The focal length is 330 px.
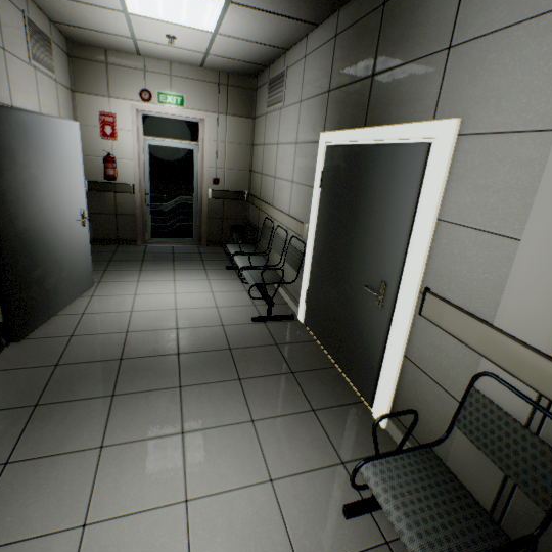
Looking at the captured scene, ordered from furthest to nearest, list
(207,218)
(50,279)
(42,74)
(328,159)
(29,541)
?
(207,218) > (42,74) > (50,279) > (328,159) > (29,541)

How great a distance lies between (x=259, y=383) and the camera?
9.51 ft

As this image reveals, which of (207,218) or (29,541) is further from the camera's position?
(207,218)

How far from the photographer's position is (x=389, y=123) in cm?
241

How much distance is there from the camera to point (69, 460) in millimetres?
2079

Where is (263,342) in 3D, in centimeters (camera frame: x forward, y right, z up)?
(354, -13, -72)

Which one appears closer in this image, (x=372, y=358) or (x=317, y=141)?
(x=372, y=358)

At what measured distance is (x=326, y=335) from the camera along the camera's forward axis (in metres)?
3.41

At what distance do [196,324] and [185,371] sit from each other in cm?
88

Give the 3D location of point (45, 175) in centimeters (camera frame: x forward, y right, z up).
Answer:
(331, -227, 100)

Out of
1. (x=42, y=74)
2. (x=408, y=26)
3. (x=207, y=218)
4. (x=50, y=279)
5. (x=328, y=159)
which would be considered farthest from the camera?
(x=207, y=218)

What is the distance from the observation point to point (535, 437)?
1.41 meters

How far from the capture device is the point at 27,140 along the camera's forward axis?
3019mm

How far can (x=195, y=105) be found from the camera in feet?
19.8

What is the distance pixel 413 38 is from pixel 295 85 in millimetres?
2317

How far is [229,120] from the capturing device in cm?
628

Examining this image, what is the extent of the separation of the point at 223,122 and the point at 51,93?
2.76m

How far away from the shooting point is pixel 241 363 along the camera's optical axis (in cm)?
316

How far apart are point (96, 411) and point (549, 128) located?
10.5 feet

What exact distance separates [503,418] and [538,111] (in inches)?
56.4

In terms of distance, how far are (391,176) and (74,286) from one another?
3734mm

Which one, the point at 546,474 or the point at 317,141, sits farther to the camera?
the point at 317,141

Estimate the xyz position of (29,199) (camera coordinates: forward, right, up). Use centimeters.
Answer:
(311, -228, 71)
